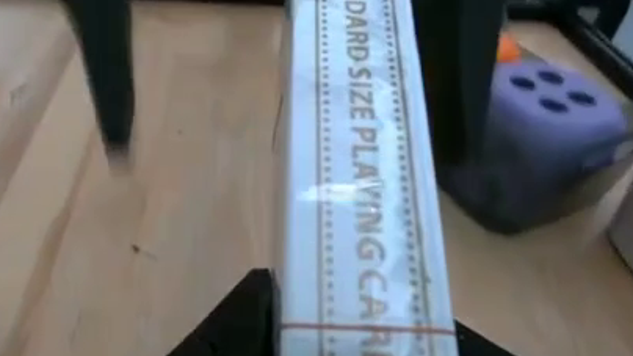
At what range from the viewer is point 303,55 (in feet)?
0.264

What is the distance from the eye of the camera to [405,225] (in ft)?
0.220

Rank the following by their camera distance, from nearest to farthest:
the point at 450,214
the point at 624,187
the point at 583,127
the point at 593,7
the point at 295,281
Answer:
the point at 295,281 → the point at 583,127 → the point at 450,214 → the point at 624,187 → the point at 593,7

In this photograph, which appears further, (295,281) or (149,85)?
(149,85)

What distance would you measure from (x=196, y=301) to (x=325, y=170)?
0.228 meters

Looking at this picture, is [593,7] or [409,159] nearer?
[409,159]

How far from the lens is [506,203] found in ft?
1.109

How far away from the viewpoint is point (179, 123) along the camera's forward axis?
40.0 cm

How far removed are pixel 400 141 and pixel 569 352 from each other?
26.9 cm

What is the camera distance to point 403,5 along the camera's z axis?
9.0 cm

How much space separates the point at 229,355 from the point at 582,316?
303 mm

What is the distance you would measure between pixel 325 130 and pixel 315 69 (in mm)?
12

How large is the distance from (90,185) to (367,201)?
309 mm

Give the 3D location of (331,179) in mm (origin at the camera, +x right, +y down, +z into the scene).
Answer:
(2, 0, 69)

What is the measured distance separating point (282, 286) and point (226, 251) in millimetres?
252

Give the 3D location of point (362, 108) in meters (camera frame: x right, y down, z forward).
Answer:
(0.007, -0.010, 0.077)

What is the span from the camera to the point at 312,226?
6.5 centimetres

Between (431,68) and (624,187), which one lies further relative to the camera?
(624,187)

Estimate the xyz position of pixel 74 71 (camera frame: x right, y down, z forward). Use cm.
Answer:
(-21.8, -9.6, 43.8)

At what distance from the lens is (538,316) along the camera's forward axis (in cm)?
30.5

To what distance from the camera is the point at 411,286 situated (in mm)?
63

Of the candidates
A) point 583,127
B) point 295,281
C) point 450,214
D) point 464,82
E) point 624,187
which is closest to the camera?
point 295,281

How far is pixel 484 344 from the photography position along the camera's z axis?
7.2 centimetres
